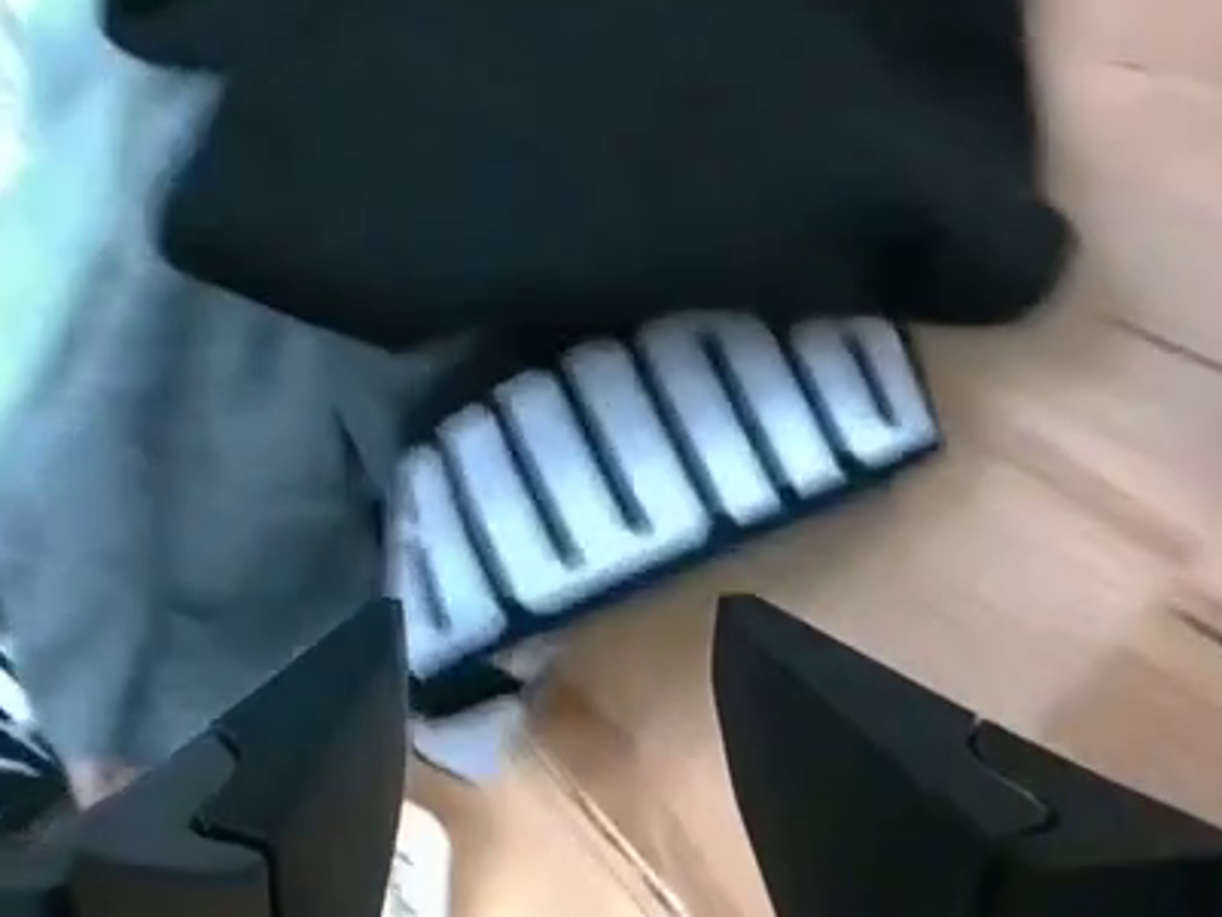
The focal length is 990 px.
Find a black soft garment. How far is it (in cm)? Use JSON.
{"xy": [580, 126], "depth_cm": 11.4}
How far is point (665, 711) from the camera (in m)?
0.156
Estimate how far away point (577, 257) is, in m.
0.112
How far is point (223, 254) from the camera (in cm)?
12.7
